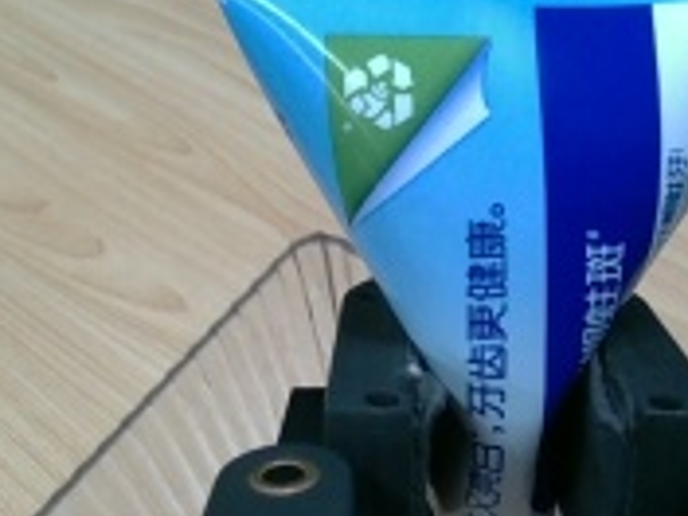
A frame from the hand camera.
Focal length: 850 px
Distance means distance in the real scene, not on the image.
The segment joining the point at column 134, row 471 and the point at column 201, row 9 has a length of 354 millimeters.
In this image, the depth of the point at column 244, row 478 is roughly 73 millimeters.
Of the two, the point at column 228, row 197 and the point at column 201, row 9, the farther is the point at column 201, row 9.
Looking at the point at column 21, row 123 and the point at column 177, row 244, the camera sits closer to the point at column 177, row 244.
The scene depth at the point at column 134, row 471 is 164 millimeters.
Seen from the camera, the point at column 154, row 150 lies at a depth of 392 millimeters.
